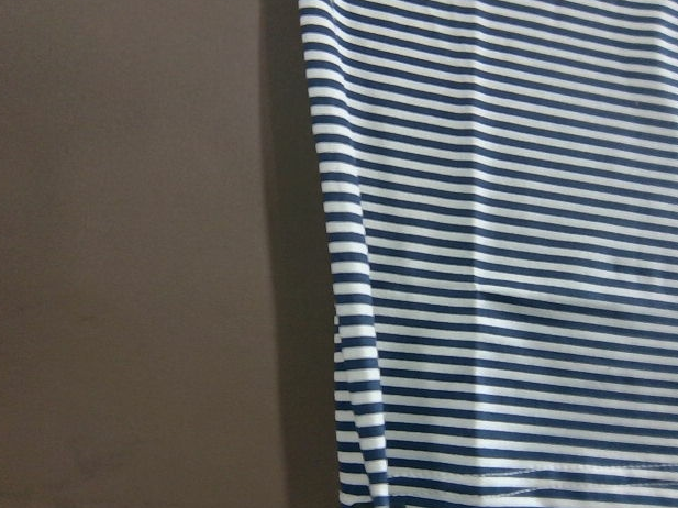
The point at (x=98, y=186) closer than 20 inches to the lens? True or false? True.
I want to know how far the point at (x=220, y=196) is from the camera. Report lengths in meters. 0.189 meters.
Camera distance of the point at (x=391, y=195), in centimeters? 20.0 centimeters.
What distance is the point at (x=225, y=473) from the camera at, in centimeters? 17.9 centimeters.
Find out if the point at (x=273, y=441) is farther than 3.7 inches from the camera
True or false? True.
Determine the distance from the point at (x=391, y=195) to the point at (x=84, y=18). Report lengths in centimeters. 13.2 centimeters.
